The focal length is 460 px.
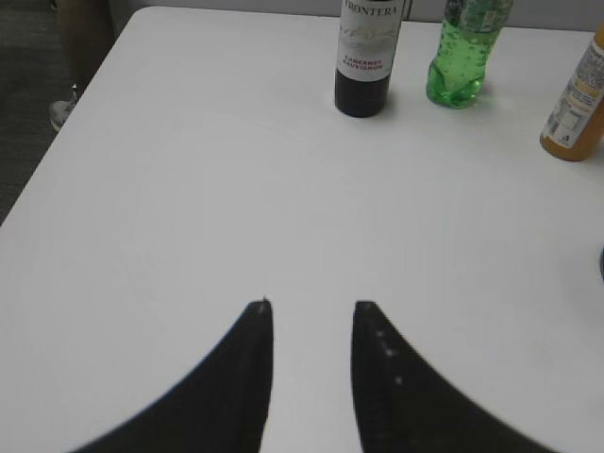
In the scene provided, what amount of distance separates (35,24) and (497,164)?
2301 millimetres

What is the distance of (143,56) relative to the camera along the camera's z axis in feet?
2.041

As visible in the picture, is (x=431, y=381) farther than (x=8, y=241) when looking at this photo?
No

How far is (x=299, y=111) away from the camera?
542mm

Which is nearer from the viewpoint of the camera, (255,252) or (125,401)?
(125,401)

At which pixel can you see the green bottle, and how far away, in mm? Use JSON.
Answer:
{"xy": [465, 52], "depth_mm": 493}

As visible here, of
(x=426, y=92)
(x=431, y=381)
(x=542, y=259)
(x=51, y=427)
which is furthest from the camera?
(x=426, y=92)

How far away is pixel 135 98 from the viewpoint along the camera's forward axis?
0.562 metres

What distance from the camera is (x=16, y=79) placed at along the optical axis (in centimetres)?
182.2

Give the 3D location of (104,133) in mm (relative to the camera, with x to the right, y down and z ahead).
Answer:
(-224, -90, 520)

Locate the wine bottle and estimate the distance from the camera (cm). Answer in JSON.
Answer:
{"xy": [366, 52], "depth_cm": 46.8}

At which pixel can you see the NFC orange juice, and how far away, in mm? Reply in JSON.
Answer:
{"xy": [577, 99], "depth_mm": 438}

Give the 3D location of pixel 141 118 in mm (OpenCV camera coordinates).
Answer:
(-189, -110, 537)

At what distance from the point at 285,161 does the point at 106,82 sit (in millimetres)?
270

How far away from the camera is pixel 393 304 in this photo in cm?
37.9

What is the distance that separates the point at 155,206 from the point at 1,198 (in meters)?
1.236

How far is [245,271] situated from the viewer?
400mm

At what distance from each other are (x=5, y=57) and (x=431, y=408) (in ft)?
7.691

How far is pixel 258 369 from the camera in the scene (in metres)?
0.093

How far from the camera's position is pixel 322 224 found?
433mm
